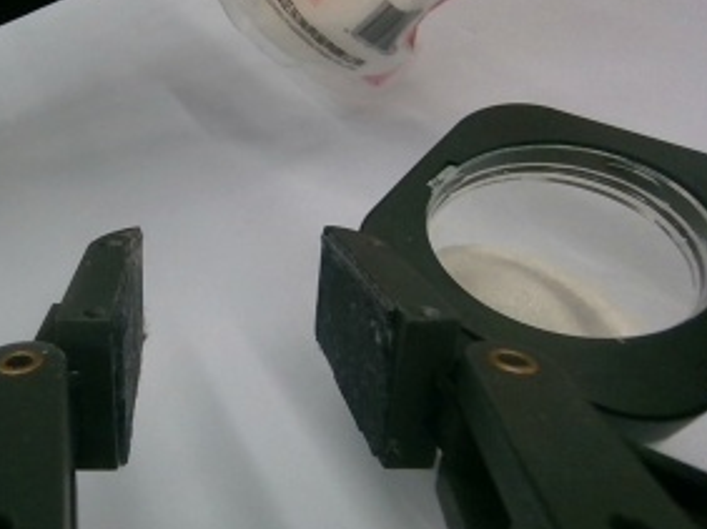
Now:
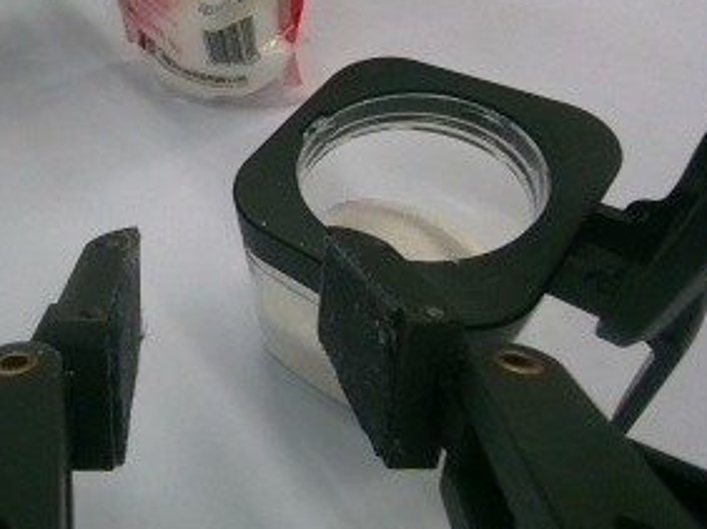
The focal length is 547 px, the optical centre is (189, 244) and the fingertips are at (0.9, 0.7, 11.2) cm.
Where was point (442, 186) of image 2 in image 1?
[572, 241]
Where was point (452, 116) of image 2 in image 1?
[594, 169]
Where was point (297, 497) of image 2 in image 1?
out of view
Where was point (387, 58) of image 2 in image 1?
[522, 106]
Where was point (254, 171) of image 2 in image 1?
[378, 221]
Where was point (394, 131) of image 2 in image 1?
[525, 182]
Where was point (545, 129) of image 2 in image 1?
out of view
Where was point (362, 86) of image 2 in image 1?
[494, 135]
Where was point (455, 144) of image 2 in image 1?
[594, 199]
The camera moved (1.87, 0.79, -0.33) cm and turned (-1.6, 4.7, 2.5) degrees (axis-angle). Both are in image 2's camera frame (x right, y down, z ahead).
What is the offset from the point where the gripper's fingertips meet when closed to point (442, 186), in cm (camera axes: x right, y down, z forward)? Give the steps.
In image 1: (572, 241)
Lens distortion: small
With the camera's turn undone = (572, 241) rotated by (1.6, -4.7, -2.5) degrees = (508, 211)
Parallax in x = 508 - 442 = 66 px
Pixels from centre = 508 - 189 = 319 px
Depth = (focal length × move right - pixels from centre × move ahead) / parallax = (547 × 1.87 - 319 × (-0.33)) / 66 = (1022.89 - (-105.27)) / 66 = 1128.16 / 66 = 17.1 cm
Right of the camera = (x - centre x) × depth / focal length = (442 - 189) × 17.1 / 547 = 7.9 cm
Down from the camera = (y - centre y) × depth / focal length = (186 - 244) × 17.1 / 547 = -1.8 cm
Offset = (right, down, depth) - fingertips = (7.9, -1.8, 17.1) - (0.9, 0.7, 11.2) = (7.0, -2.5, 5.9) cm
Is that point where the fingertips would close? no
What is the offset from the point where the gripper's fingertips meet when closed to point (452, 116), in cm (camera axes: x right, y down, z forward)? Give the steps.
In image 1: (594, 169)
Lens distortion: small
With the camera's turn undone = (594, 169) rotated by (1.6, -4.7, -2.5) degrees = (526, 142)
Parallax in x = 526 - 452 = 74 px
Pixels from centre = 526 - 189 = 337 px
Depth = (focal length × move right - pixels from centre × move ahead) / parallax = (547 × 1.87 - 337 × (-0.33)) / 74 = (1022.89 - (-111.21)) / 74 = 1134.1 / 74 = 15.3 cm
Right of the camera = (x - centre x) × depth / focal length = (452 - 189) × 15.3 / 547 = 7.4 cm
Down from the camera = (y - centre y) × depth / focal length = (116 - 244) × 15.3 / 547 = -3.6 cm
Offset = (right, down, depth) - fingertips = (7.4, -3.6, 15.3) - (0.9, 0.7, 11.2) = (6.5, -4.3, 4.1) cm
Is that point where the fingertips would close? no
